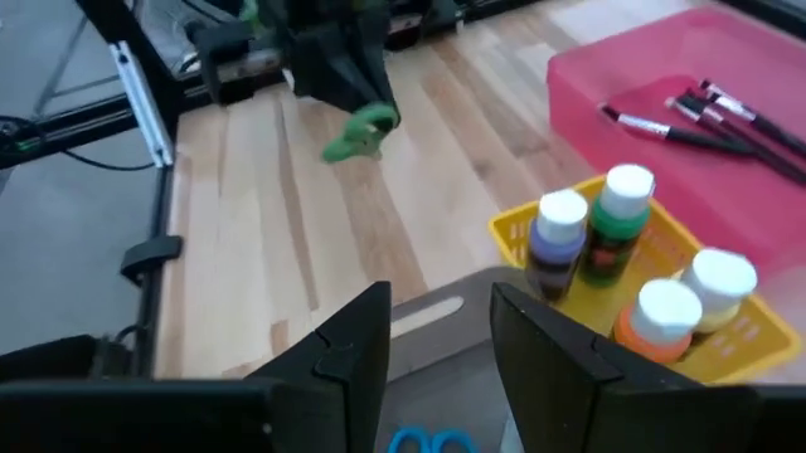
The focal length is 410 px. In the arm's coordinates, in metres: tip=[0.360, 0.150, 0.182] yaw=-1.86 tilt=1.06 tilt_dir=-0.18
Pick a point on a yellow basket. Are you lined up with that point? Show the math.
Yellow basket: pixel (757, 341)
Where the gripper would land if it went straight down: (479, 451)
Offset right in the image ≈ 0.165 m
Offset up in the image ≈ 0.044 m
Image right, in the arm's axes = (cos(yaw), sin(yaw)) = (cos(-1.86), sin(-1.86)) = (-0.285, -0.958)
Image up, in the arm's axes = (-sin(yaw), cos(yaw)) = (0.958, -0.285)
Move = offset right × image right + offset up × image up = 0.165 × (-0.285, -0.958) + 0.044 × (0.958, -0.285) = (-0.005, -0.171) m
Goal = tip + move = (0.360, 0.150) + (-0.005, -0.171) = (0.355, -0.021) m
Distance to move = √((-0.005)² + (-0.171)²) = 0.171 m
Lined up (within 0.02 m)? 0.171 ≥ 0.02, so no
